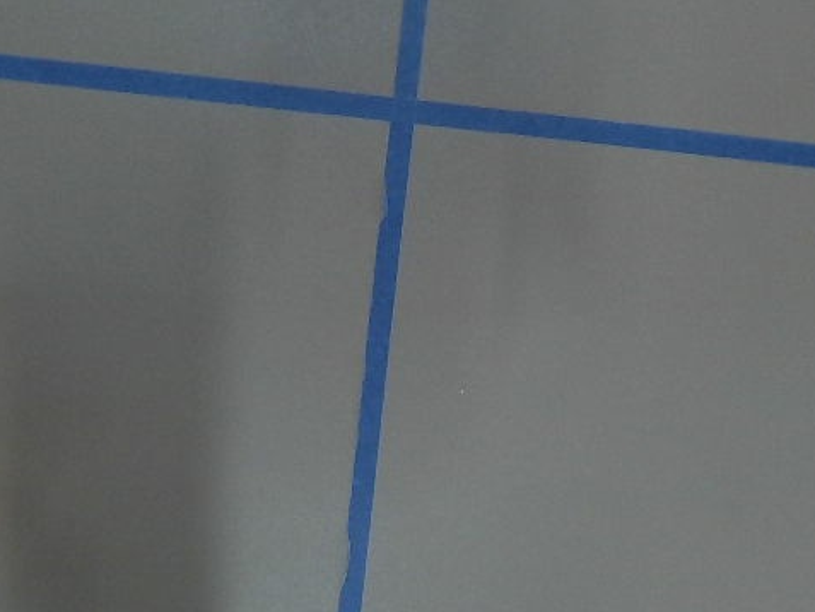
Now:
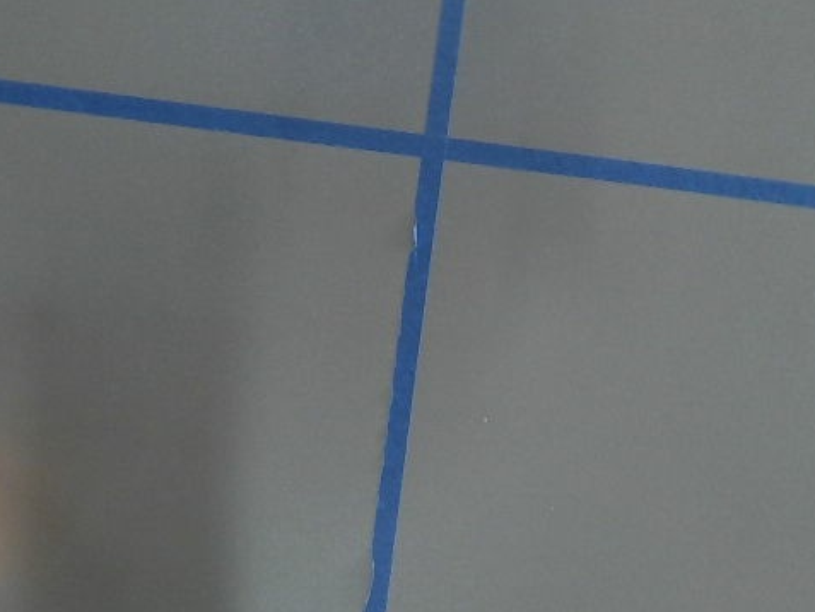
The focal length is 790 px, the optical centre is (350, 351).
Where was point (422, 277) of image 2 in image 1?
[394, 247]
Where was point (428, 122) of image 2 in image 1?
[396, 84]
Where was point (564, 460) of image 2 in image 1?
[544, 433]
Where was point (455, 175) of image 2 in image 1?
[425, 138]
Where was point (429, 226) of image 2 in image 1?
[400, 193]
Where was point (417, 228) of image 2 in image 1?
[388, 195]
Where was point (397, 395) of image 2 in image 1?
[370, 370]
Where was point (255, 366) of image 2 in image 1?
[223, 343]
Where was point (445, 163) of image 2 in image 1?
[415, 126]
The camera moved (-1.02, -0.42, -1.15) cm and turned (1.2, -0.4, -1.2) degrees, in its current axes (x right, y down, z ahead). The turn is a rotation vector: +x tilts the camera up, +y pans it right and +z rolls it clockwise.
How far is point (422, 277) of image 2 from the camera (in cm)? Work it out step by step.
Match in image 1: (394, 247)
Lens distortion: small
Without the rotation = (394, 247) rotated by (-1.2, 0.4, 1.2) degrees = (401, 265)
Parallax in x = 401 - 422 = -21 px
Pixels from centre = 401 - 350 = 51 px
Depth = (focal length * move right - pixels from centre * move ahead) / parallax = (790 * (-1.02) - 51 * (-1.15)) / (-21) = (-805.8 - (-58.65)) / (-21) = -747.15 / (-21) = 35.6 cm
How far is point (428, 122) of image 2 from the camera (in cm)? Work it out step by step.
Match in image 1: (396, 84)
Lens distortion: small
Without the rotation = (396, 84) rotated by (-1.2, 0.4, 1.2) degrees = (407, 103)
Parallax in x = 407 - 428 = -21 px
Pixels from centre = 407 - 350 = 57 px
Depth = (focal length * move right - pixels from centre * move ahead) / parallax = (790 * (-1.02) - 57 * (-1.15)) / (-21) = (-805.8 - (-65.55)) / (-21) = -740.25 / (-21) = 35.2 cm
